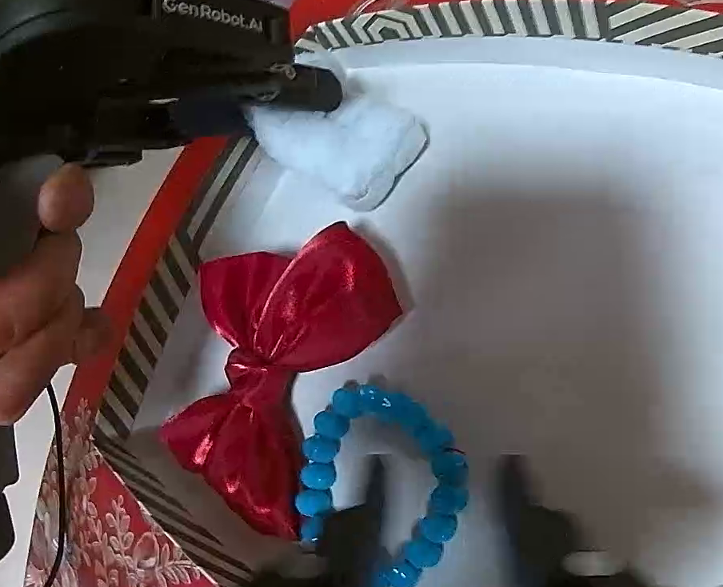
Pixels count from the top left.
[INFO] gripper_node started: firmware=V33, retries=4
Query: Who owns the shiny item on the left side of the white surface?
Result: I can't tell from the photo who owns it.
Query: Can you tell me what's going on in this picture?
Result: A hand holds a black device over a white surface with a striped border, where a red bow, a loop of blue beads and a clump of white fluff are lying.
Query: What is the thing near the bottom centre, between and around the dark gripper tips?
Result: It is a loop of shiny blue beads, like a bracelet.
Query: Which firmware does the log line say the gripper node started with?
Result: Firmware V33
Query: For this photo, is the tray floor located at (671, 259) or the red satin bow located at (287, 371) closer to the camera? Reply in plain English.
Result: Pretty sure it's the tray floor.
